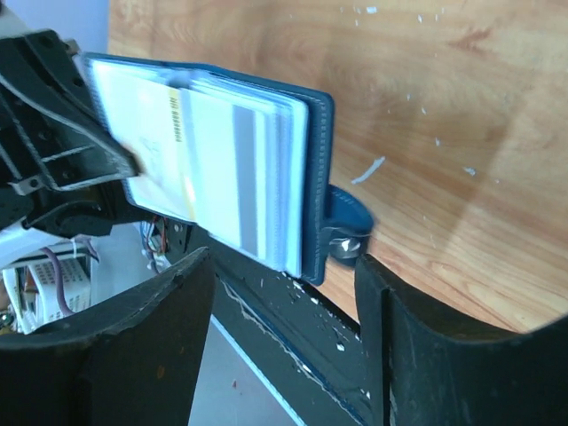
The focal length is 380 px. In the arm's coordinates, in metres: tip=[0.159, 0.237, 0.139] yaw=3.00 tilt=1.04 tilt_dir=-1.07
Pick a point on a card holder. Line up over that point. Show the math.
Card holder: pixel (337, 224)
Where the gripper would land: (436, 223)
Offset right in the image ≈ -0.010 m
Offset up in the image ≈ 0.008 m
Image right, in the arm's axes = (cos(yaw), sin(yaw)) = (cos(3.00), sin(3.00)) = (-0.990, 0.141)
Image up, in the arm's axes = (-sin(yaw), cos(yaw)) = (-0.141, -0.990)
Move = offset right * image right + offset up * image up = -0.010 * (-0.990, 0.141) + 0.008 * (-0.141, -0.990) = (0.009, -0.009) m
New position = tip + move = (0.159, 0.237) + (0.009, -0.009) = (0.168, 0.228) m
Length of the move = sqrt(0.009^2 + (-0.009)^2) = 0.013 m
Lined up to begin with (within 0.02 m)? 0.013 < 0.02, so yes
